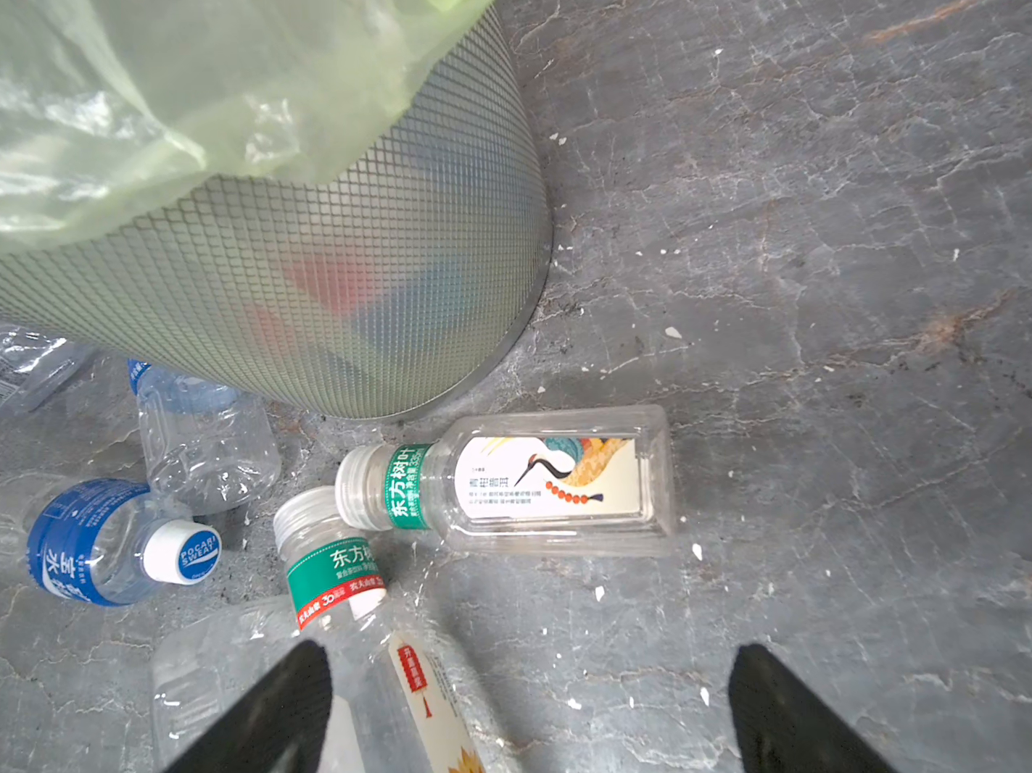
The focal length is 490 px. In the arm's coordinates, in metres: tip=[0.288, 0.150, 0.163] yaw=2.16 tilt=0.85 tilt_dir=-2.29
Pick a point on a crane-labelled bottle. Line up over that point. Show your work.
Crane-labelled bottle: at (545, 489)
Where the gripper would land: (617, 608)
Error right in the picture ≈ -0.020 m
Error up in the picture ≈ 0.046 m
Picture right, in the arm's axes = (cos(yaw), sin(yaw)) = (cos(2.16), sin(2.16)) = (-0.556, 0.831)
Picture up, in the arm's axes = (-sin(yaw), cos(yaw)) = (-0.831, -0.556)
Move = error right * picture right + error up * picture up = -0.020 * (-0.556, 0.831) + 0.046 * (-0.831, -0.556) = (-0.027, -0.042) m
Target = tip + move = (0.288, 0.150) + (-0.027, -0.042) = (0.261, 0.108) m
Distance to move = sqrt((-0.027)^2 + (-0.042)^2) = 0.050 m
Already lined up (within 0.02 m)? 0.050 >= 0.02, so no
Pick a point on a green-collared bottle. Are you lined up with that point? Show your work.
Green-collared bottle: at (332, 576)
Where the gripper would land: (617, 608)
Error right in the picture ≈ -0.128 m
Error up in the picture ≈ 0.015 m
Picture right, in the arm's axes = (cos(yaw), sin(yaw)) = (cos(2.16), sin(2.16)) = (-0.556, 0.831)
Picture up, in the arm's axes = (-sin(yaw), cos(yaw)) = (-0.831, -0.556)
Move = error right * picture right + error up * picture up = -0.128 * (-0.556, 0.831) + 0.015 * (-0.831, -0.556) = (0.059, -0.115) m
Target = tip + move = (0.288, 0.150) + (0.059, -0.115) = (0.347, 0.035) m
Distance to move = sqrt(0.059^2 + (-0.115)^2) = 0.129 m
Lined up (within 0.02 m)? 0.129 >= 0.02, so no
